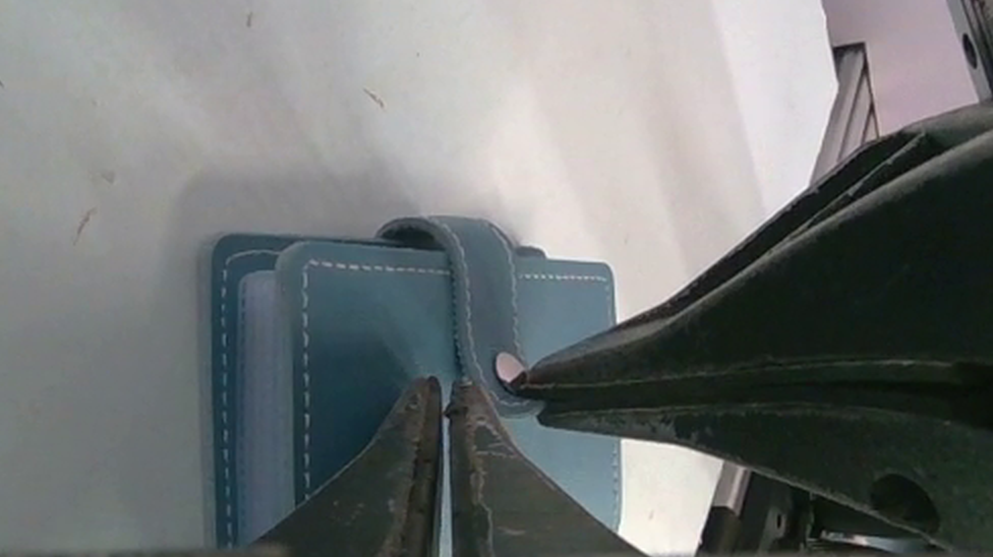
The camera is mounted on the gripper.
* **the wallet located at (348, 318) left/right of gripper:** left
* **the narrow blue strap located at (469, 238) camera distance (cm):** 16
